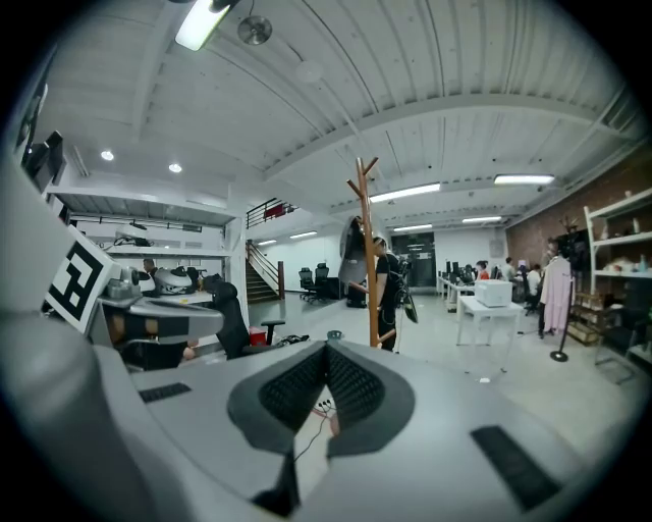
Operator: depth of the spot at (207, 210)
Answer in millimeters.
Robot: 1208
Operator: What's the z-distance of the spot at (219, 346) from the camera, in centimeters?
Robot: 162.5
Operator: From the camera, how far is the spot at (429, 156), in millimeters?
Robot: 1766
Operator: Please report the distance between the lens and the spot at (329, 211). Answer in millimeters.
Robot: 3902
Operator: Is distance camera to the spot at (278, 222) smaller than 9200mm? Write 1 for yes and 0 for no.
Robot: 1
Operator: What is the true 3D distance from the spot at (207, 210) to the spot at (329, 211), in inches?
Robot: 121.1
